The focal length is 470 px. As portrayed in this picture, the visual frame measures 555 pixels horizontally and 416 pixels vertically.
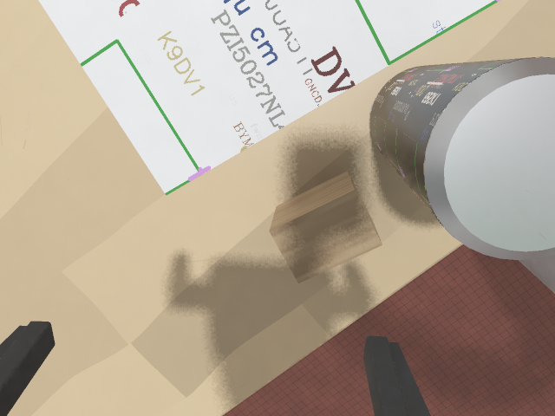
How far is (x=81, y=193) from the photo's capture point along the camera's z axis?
0.894 ft

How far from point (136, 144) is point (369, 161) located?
0.421ft

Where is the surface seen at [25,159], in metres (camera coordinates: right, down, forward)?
(-0.143, -0.028, 0.269)

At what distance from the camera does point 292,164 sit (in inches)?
10.19

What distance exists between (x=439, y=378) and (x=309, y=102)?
108.9 centimetres

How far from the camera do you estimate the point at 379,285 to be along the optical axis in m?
0.274

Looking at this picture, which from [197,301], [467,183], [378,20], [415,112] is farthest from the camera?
[197,301]

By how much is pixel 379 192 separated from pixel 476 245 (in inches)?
5.25

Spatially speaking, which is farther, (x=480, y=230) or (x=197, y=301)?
(x=197, y=301)

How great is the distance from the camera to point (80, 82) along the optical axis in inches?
10.05

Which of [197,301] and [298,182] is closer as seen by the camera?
[298,182]

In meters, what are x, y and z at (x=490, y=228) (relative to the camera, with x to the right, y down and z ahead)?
(0.056, 0.005, 0.124)

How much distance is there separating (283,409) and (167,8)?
1.154 meters

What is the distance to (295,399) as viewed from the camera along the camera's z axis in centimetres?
120.2

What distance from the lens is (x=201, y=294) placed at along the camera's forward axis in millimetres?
284

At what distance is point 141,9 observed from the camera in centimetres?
24.2

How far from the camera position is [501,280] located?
1.075 meters

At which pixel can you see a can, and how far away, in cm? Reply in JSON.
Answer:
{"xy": [477, 149], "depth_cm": 11.8}

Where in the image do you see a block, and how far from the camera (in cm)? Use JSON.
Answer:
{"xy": [323, 228], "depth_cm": 22.1}
